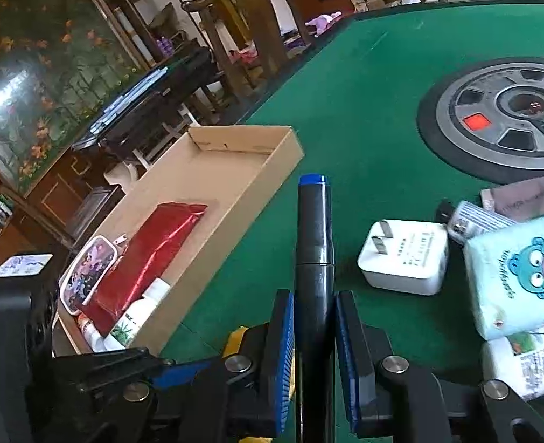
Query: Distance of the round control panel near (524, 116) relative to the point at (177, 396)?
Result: The real-world distance between the point at (177, 396) and the round control panel near (524, 116) is approximately 32.5 centimetres.
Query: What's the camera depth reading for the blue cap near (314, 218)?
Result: The blue cap near (314, 218) lies at roughly 12.5 centimetres from the camera.
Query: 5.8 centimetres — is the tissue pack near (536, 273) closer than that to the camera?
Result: nope
